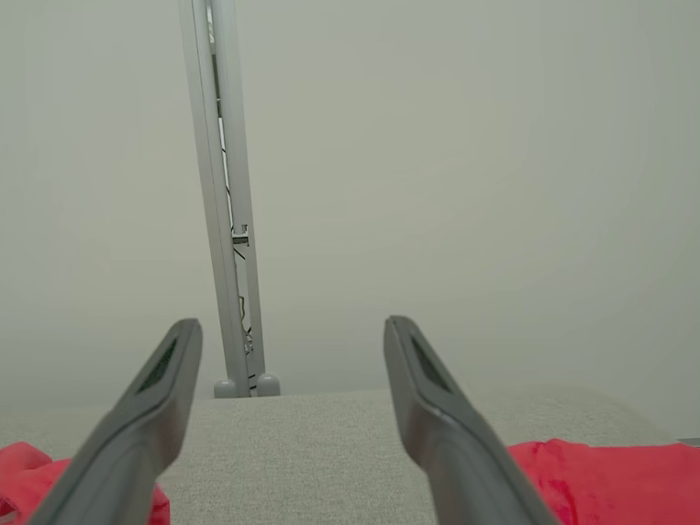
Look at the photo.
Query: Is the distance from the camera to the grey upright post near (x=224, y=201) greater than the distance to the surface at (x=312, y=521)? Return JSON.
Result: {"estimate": true}
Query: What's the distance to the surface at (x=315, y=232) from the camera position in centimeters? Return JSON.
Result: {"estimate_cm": 71.0}
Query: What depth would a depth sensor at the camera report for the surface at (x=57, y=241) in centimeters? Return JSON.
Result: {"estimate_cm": 65.0}
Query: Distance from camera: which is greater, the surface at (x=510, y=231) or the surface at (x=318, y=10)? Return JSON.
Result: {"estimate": "surface at (x=510, y=231)"}
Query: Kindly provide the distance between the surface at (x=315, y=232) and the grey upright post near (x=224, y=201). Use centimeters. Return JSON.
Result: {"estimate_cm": 14.8}
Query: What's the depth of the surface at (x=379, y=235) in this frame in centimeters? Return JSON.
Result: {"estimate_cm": 72.1}
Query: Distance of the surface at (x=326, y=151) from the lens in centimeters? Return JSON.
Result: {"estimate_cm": 68.4}
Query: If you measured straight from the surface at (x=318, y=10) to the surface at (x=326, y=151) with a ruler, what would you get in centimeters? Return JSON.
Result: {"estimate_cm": 18.7}
